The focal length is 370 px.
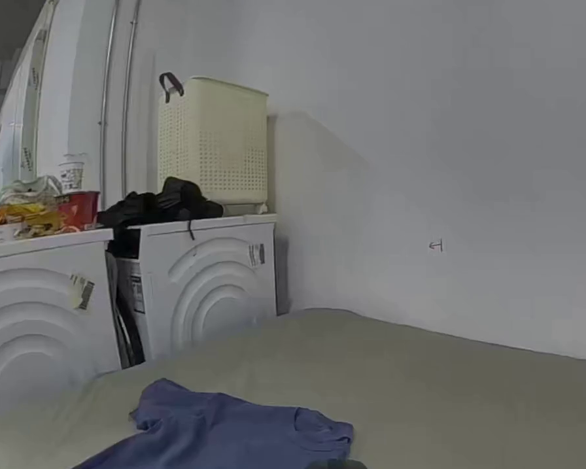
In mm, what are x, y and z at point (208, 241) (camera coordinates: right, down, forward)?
(-271, 18, 1181)

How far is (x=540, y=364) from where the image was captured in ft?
2.48

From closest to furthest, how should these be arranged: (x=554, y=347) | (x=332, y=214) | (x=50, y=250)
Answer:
1. (x=50, y=250)
2. (x=554, y=347)
3. (x=332, y=214)

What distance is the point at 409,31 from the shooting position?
1.15 m

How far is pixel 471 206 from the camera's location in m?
1.05

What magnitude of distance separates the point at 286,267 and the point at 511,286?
0.90 m

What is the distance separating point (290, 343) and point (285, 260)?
2.000 feet

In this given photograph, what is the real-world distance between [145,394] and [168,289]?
453 millimetres

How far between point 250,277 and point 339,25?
3.396ft

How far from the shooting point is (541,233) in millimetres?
908

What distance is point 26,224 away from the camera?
855mm

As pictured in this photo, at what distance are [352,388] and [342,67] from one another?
1.15 meters

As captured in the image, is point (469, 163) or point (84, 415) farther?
point (469, 163)

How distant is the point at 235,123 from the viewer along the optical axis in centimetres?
135.5

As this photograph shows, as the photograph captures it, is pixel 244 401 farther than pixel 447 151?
No

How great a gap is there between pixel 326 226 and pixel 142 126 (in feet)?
3.85

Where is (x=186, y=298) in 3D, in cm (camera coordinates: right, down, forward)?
(-33.2, 18.9, 111.7)

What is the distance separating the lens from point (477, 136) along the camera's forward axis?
1027 mm

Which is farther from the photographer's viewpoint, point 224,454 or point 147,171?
point 147,171

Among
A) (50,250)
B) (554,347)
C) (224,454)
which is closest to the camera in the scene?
(224,454)

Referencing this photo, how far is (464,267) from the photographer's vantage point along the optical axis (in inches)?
42.26

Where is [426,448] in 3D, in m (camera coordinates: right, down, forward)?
(0.202, 0.326, 0.479)

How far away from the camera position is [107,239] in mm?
927
